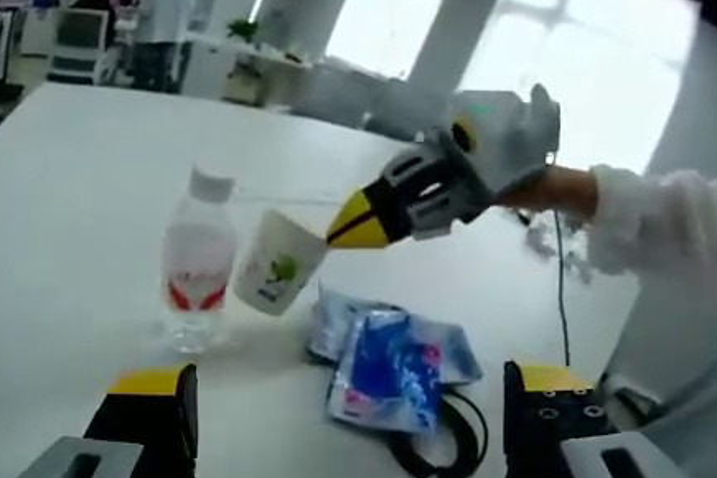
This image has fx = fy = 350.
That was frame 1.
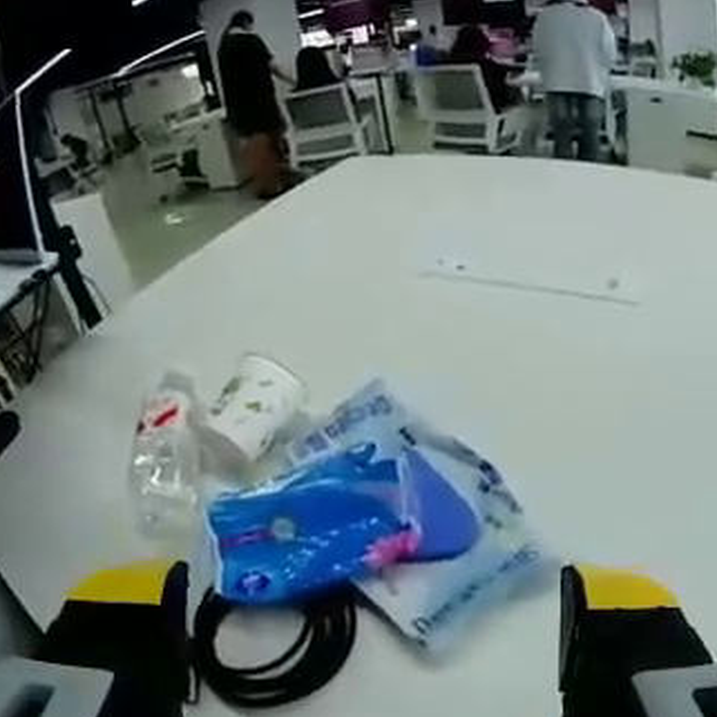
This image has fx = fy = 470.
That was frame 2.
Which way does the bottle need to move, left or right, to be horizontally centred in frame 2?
right
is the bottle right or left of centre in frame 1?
left
